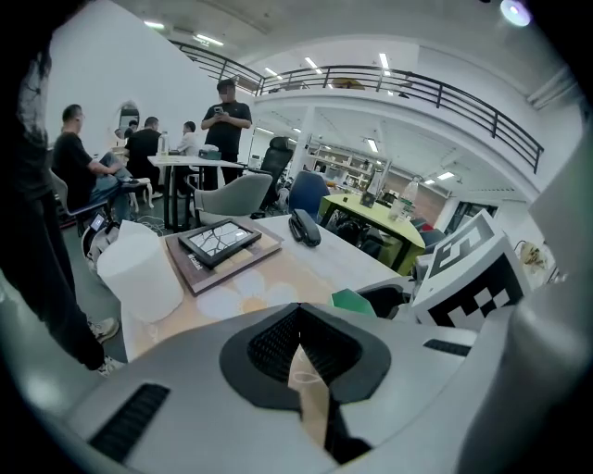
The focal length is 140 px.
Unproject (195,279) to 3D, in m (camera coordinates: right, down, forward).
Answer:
(-0.162, 0.069, 0.188)

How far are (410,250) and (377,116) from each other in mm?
3051

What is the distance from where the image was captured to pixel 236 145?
4.594 feet

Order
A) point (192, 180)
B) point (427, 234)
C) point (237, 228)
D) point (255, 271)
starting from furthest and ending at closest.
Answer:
point (192, 180) → point (427, 234) → point (237, 228) → point (255, 271)

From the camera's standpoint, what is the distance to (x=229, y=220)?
0.341 metres

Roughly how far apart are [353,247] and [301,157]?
11.002 ft

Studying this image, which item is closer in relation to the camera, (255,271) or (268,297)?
(268,297)

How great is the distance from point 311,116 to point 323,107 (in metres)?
0.344

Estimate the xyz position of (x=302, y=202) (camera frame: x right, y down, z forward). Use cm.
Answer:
(4.5, -30.4, 123.6)

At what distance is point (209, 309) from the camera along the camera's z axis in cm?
18.2

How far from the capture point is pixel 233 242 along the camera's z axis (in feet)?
0.899

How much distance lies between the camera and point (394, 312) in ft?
0.361

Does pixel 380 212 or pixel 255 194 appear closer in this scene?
pixel 255 194

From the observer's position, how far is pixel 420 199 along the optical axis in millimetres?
3760

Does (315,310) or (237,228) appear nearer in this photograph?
(315,310)

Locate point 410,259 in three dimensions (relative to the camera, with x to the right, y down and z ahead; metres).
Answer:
(0.624, 0.132, 0.640)

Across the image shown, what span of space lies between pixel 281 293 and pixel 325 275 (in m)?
0.126

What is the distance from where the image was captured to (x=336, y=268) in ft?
1.189

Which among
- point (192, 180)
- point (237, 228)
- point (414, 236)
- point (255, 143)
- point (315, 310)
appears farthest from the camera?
point (255, 143)

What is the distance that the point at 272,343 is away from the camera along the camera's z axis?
71 mm

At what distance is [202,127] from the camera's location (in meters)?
1.155

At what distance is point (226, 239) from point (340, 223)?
70.25 inches

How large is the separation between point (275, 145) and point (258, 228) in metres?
1.524
